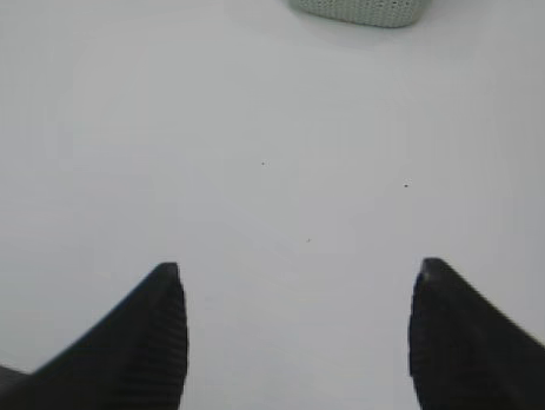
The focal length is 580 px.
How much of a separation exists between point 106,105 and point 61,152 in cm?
5.0

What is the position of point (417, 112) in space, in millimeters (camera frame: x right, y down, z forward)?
(111, -71, 433)

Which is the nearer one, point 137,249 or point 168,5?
point 137,249

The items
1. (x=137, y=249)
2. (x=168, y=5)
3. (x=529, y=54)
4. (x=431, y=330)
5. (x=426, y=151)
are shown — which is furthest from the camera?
(x=168, y=5)

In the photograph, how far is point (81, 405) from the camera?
0.242 ft

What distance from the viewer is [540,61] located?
1.504 ft

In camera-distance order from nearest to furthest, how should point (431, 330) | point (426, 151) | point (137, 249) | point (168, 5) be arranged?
point (431, 330) → point (137, 249) → point (426, 151) → point (168, 5)

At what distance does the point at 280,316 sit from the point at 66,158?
19.1cm

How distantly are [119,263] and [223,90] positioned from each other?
158mm

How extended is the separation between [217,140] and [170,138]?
3.4 cm

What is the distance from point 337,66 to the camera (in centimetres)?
46.0

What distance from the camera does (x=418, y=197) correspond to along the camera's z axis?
394 mm

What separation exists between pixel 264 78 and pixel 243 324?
0.201m

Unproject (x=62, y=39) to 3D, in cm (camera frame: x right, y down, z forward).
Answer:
(-17.3, -13.7, 48.0)

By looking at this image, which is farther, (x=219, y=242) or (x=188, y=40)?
(x=188, y=40)

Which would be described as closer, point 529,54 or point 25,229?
point 25,229

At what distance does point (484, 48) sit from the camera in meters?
0.468

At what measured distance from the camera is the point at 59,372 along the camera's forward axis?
8.2 centimetres

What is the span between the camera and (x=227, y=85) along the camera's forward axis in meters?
0.451

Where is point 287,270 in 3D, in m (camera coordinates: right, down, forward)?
(0.010, 0.041, 0.367)

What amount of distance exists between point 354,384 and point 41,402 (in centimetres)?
27.7

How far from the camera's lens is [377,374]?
333 millimetres

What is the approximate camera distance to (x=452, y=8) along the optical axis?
0.495 metres
